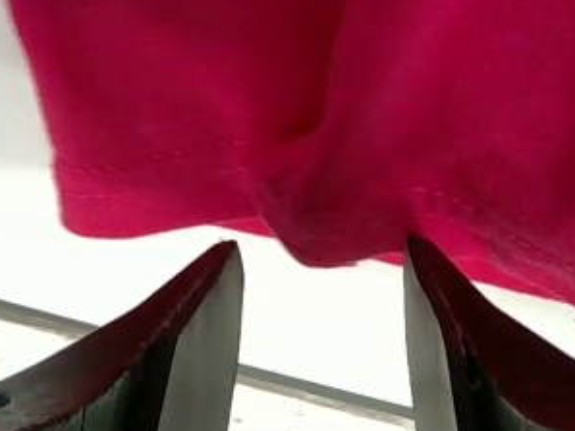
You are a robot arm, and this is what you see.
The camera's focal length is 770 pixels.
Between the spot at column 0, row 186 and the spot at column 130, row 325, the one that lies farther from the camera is the spot at column 0, row 186.
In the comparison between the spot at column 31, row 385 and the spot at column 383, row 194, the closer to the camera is the spot at column 31, row 385.
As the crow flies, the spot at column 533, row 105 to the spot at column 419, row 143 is 20 millimeters.
